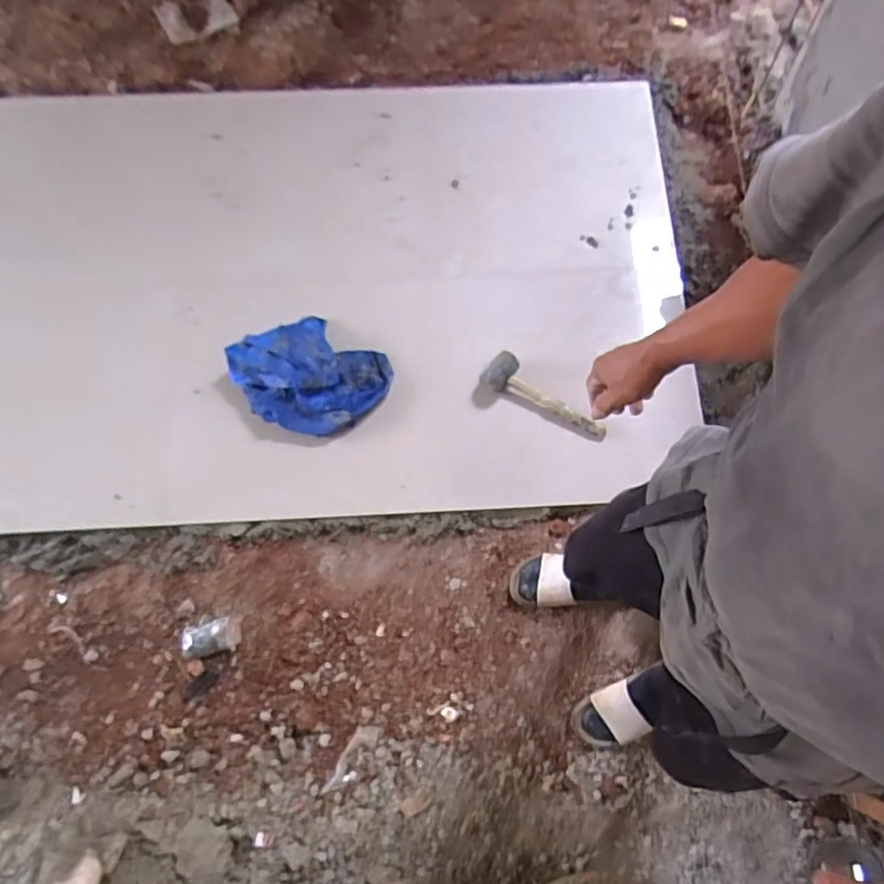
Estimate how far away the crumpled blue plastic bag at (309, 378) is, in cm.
139.8
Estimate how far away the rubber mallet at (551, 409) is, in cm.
138.2
